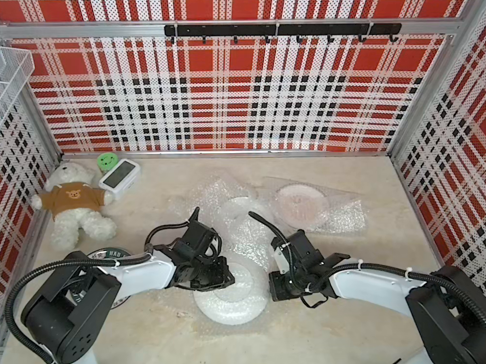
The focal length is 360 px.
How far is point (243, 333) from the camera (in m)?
0.832
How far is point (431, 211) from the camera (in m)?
1.077
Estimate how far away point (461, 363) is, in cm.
44.4
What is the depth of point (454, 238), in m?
0.981
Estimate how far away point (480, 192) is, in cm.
88.5
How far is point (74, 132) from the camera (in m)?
1.212
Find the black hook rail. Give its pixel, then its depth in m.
(266, 32), 0.894 m
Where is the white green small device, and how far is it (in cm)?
(116, 181), 110.0 cm
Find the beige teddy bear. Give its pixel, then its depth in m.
(77, 203), 1.030 m
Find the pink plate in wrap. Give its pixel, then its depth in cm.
(301, 206), 108.5 cm
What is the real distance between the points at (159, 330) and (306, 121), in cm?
80.4
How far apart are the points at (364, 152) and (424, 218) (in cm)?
29.4
